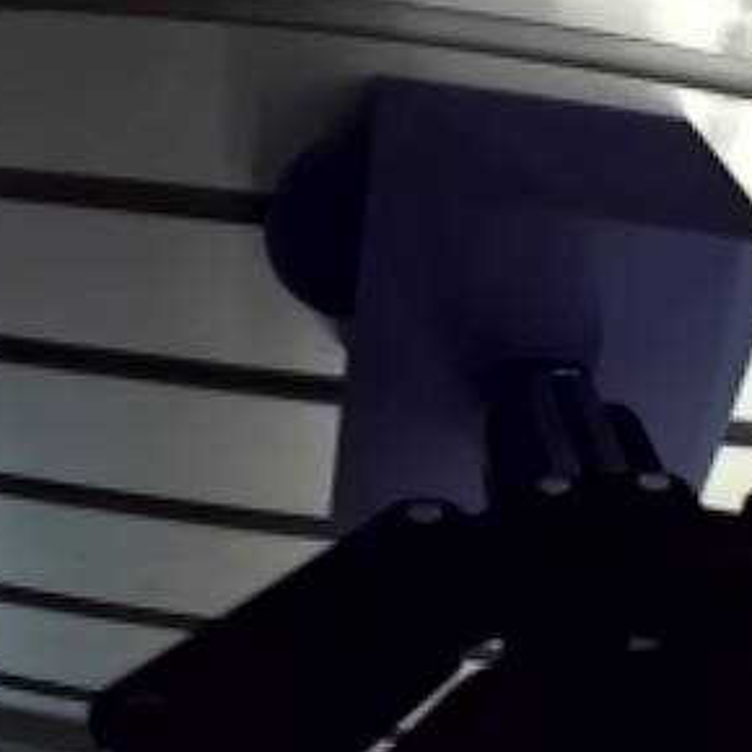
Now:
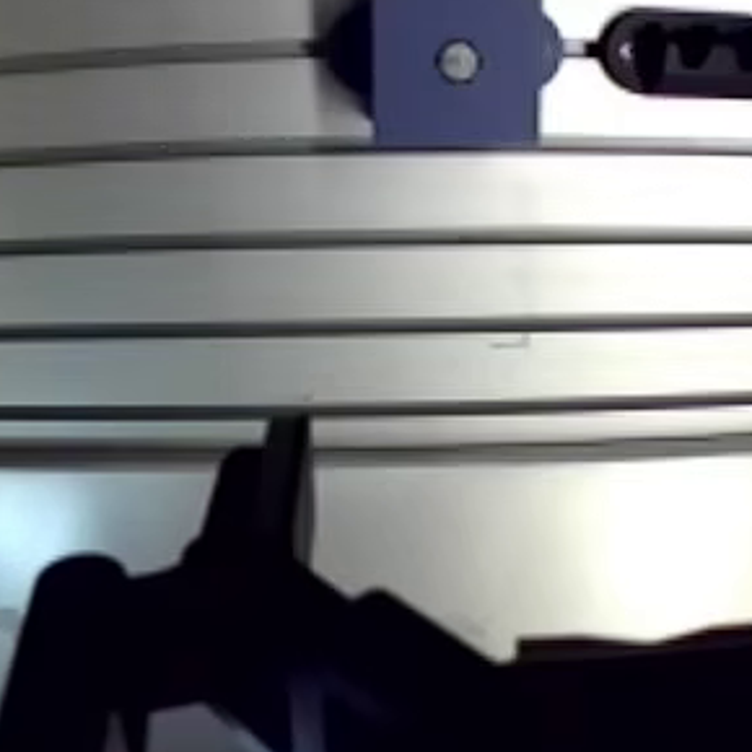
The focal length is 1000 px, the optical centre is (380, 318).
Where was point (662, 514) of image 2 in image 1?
out of view
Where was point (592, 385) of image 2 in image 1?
hidden
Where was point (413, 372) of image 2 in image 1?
hidden
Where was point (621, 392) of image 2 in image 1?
hidden
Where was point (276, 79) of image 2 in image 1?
[178, 252]
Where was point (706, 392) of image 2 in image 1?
out of view
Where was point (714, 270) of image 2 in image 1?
out of view
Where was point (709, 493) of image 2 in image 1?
out of view
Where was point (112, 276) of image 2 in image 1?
out of view
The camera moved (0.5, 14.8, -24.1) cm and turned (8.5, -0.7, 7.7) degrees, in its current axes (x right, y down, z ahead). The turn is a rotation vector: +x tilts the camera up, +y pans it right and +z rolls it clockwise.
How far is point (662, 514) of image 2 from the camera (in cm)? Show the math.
In image 1: out of view, so can't triangulate
Depth ≈ 58.0 cm
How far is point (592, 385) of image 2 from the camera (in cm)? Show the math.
In image 1: hidden, so can't triangulate
Depth ≈ 55.6 cm
